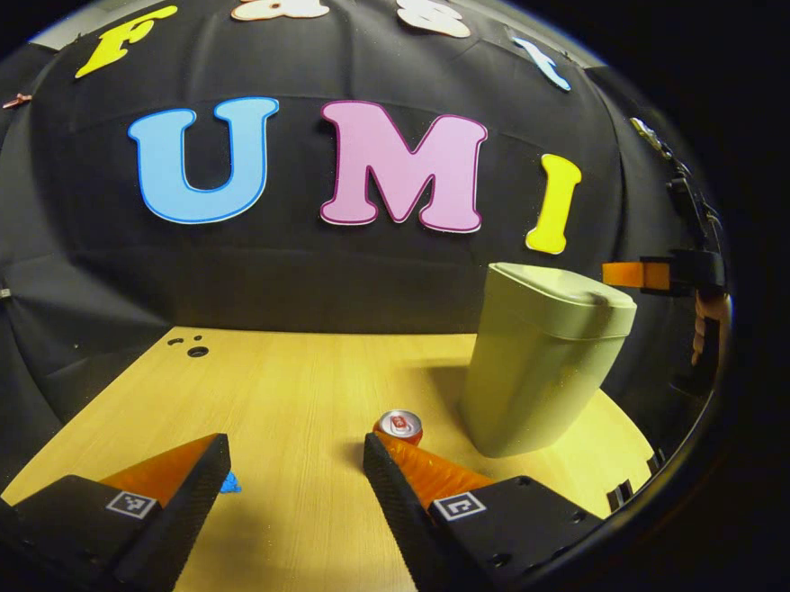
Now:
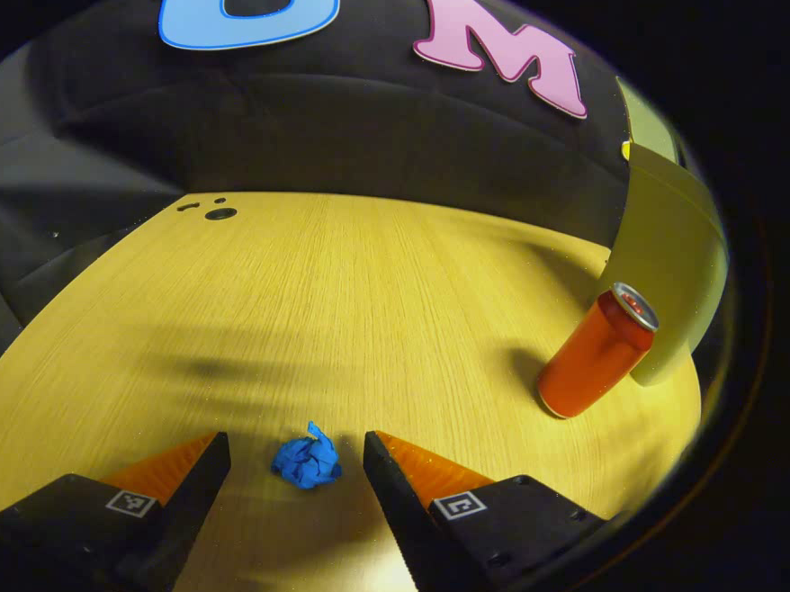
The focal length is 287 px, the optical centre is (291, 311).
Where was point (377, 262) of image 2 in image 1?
[288, 388]
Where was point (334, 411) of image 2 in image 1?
[242, 468]
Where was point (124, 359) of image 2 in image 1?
[143, 441]
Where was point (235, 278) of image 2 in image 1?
[202, 400]
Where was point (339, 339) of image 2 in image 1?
[252, 436]
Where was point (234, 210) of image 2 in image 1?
[207, 349]
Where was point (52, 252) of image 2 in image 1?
[73, 358]
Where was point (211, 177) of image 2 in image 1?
[190, 313]
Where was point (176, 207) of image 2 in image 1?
[167, 340]
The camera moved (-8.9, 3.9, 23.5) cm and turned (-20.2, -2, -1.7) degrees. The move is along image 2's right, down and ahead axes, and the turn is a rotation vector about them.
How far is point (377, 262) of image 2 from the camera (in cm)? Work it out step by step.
Same point in image 1: (288, 388)
Lens distortion: too large to triangulate
Depth ≈ 32.2 cm
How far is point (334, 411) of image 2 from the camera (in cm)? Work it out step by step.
Same point in image 1: (242, 468)
Lens distortion: too large to triangulate
Depth ≈ 17.8 cm
